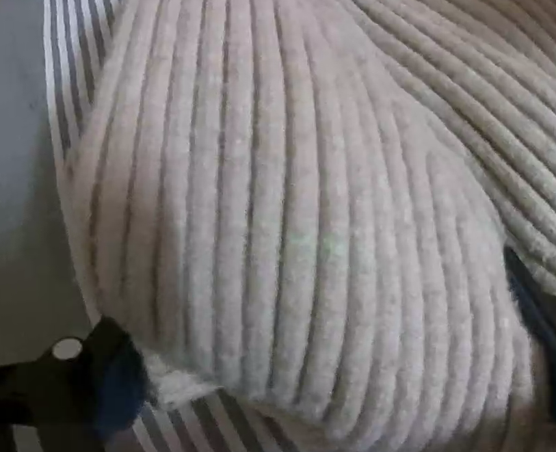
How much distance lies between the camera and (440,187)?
85 mm

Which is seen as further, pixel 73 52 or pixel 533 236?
pixel 73 52

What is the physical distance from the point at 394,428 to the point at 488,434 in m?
0.021

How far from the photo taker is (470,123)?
95mm

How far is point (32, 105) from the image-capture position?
19.7 cm

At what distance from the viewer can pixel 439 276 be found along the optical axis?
0.078 meters

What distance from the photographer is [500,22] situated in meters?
0.107

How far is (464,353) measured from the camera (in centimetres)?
7.3

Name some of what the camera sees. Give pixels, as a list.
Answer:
- cream ribbed knit garment [321, 120]

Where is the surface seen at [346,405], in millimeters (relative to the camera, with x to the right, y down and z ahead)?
(12, 34, 73)

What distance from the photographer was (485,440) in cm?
7.2

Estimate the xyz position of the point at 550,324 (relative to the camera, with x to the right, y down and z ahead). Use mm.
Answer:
(56, 24, 74)

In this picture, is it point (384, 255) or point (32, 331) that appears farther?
point (32, 331)

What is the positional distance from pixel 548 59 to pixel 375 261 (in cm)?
9.0

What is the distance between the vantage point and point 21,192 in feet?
0.577

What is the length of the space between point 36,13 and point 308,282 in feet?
0.928

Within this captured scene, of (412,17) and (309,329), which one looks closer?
(309,329)
